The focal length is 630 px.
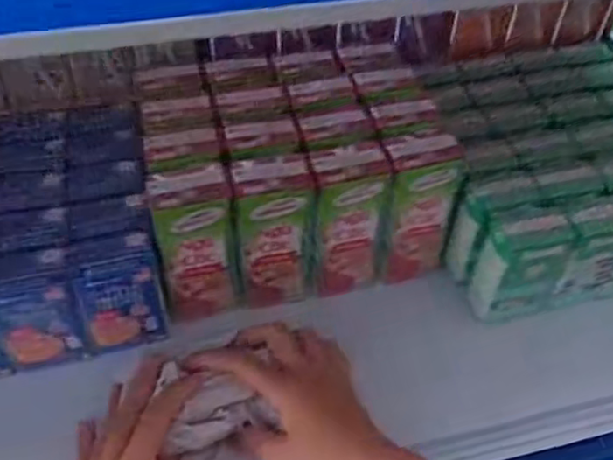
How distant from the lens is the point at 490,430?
80.1 cm

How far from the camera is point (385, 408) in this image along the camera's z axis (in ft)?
2.897

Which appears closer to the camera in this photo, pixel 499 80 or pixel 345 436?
pixel 345 436

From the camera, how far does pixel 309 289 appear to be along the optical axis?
0.492 metres

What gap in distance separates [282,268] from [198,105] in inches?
5.30

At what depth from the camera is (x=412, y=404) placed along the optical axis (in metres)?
0.859

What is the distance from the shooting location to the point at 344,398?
1.320ft

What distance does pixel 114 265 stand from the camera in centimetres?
40.6

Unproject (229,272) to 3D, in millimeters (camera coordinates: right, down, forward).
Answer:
(-53, 29, 438)

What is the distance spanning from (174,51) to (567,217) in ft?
1.067

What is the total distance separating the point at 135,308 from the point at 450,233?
23.6cm

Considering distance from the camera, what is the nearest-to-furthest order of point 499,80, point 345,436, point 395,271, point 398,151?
point 345,436 → point 398,151 → point 395,271 → point 499,80

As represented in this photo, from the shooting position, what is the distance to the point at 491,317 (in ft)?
1.494

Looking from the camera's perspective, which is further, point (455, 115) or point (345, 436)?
point (455, 115)

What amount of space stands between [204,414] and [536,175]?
28.7cm

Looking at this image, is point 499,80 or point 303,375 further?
point 499,80

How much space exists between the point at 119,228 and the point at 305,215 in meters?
0.121

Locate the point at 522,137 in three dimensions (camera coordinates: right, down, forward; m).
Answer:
(0.168, -0.072, 0.490)

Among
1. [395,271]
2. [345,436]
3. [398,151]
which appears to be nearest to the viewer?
[345,436]

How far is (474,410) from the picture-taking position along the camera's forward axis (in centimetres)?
81.5

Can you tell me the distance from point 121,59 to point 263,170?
6.90 inches

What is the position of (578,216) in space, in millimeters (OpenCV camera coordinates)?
(183, -9, 425)

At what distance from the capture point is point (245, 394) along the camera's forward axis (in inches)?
15.48
